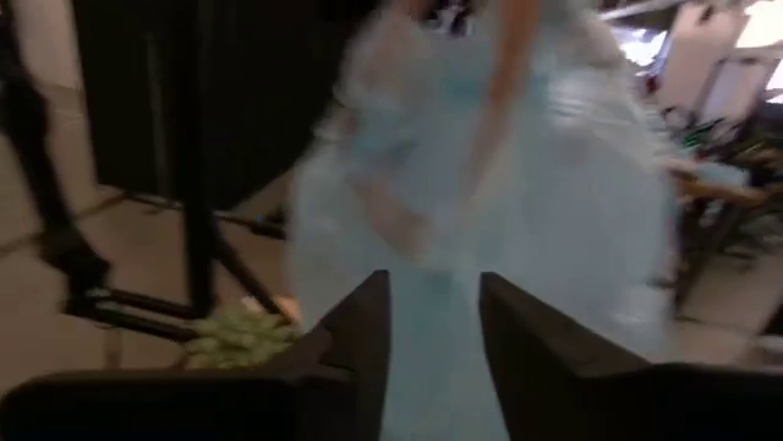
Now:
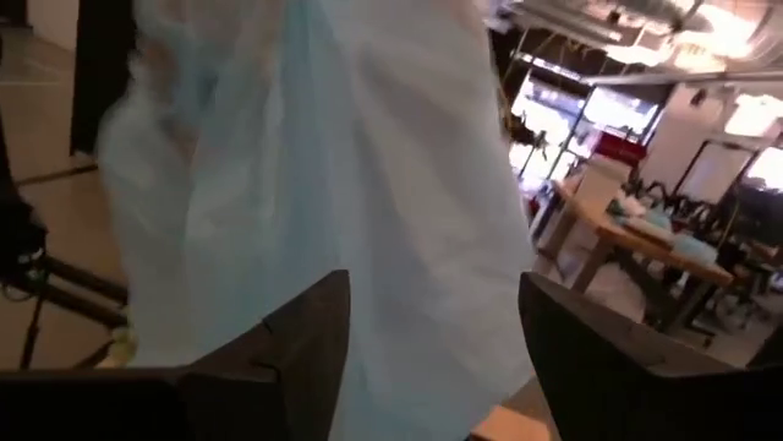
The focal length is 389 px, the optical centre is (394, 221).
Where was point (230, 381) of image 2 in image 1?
on the gripper
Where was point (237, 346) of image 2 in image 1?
on the gripper
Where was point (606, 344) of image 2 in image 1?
on the gripper
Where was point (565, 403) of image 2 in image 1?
on the gripper
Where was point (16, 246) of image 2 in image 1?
[89, 284]
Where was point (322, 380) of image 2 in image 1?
on the gripper
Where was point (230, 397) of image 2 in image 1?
on the gripper
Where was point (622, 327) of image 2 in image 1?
on the gripper
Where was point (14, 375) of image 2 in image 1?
on the gripper
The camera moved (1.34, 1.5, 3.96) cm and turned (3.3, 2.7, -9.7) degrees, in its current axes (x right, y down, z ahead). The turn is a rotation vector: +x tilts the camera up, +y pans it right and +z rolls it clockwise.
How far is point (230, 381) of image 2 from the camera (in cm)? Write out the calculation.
In image 1: it moves with the camera, so can't triangulate
Depth ≈ 4.4 cm
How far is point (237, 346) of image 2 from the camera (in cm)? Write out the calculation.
In image 1: it moves with the camera, so can't triangulate
Depth ≈ 6.4 cm
